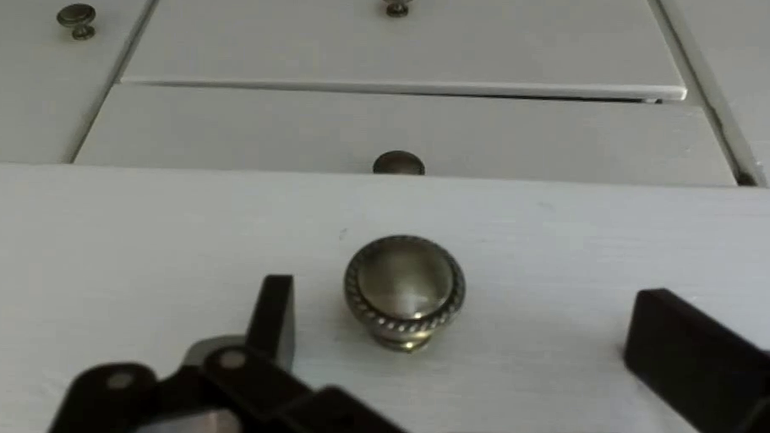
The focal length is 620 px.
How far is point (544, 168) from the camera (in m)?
0.376
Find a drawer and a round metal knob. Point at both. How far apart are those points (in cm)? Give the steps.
Drawer: pixel (518, 27), depth: about 48.3 cm
Round metal knob: pixel (79, 14), depth: about 48.8 cm
Difference in the image plane: about 34.5 cm
Depth difference = 48.8 - 48.3 = 0.5 cm
Total distance = sqrt(difference in the image plane^2 + depth difference^2) = sqrt(34.5^2 + 0.5^2) = 34.5 cm
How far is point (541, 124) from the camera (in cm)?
40.3
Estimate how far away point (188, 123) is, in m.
0.407
